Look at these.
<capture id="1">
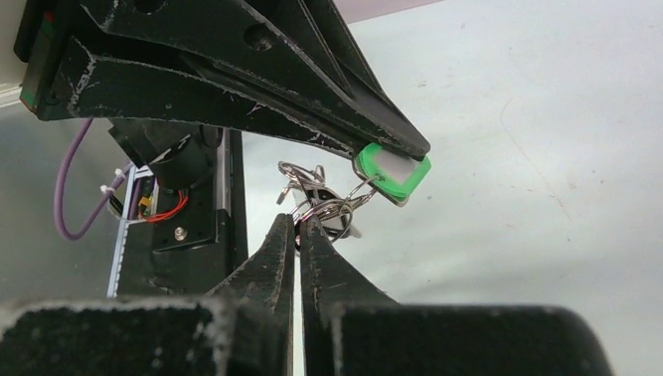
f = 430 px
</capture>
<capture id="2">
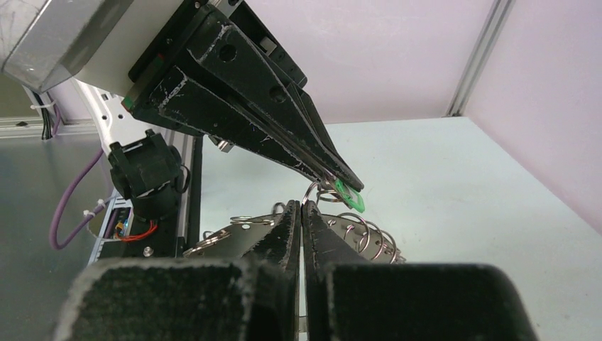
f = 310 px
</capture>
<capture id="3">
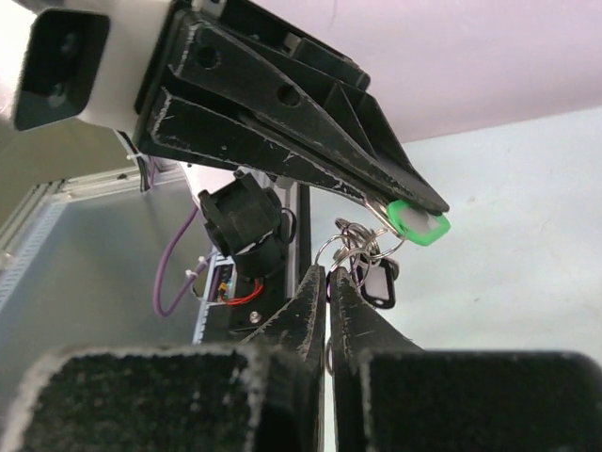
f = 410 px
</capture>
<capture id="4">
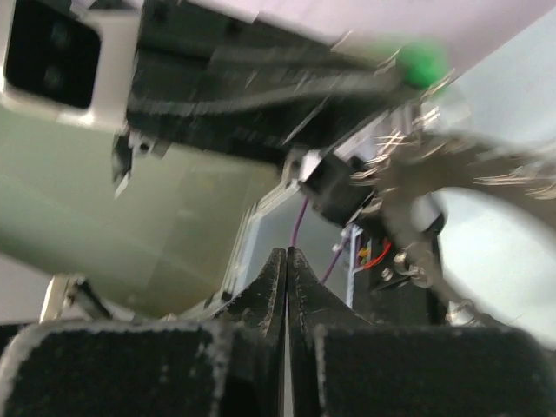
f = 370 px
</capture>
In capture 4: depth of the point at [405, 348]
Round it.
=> 3 centimeters.
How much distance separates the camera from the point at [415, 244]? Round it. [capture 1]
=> 42 centimeters.
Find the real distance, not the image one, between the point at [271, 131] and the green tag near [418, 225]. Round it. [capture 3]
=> 7 centimeters.
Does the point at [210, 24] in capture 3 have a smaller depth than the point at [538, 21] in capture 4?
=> Yes.
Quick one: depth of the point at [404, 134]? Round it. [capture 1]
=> 15 centimeters.
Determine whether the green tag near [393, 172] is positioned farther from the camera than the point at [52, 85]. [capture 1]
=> Yes.
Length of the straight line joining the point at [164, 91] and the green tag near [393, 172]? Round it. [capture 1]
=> 8 centimeters.
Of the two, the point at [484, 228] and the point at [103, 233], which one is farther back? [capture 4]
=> The point at [103, 233].
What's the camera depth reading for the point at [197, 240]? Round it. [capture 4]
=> 171 centimeters.
